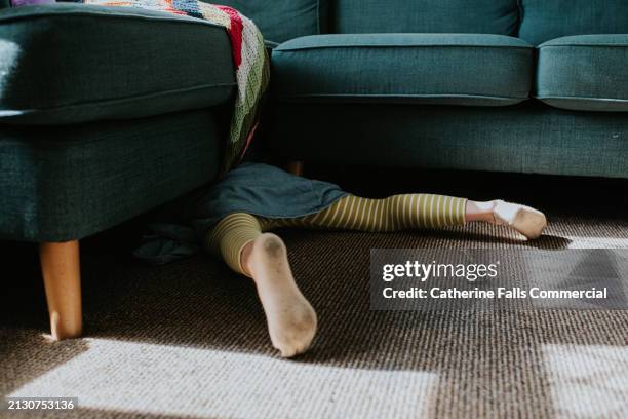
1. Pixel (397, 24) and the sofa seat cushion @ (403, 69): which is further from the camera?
Pixel (397, 24) lies farther out.
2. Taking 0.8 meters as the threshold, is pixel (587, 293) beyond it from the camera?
Yes
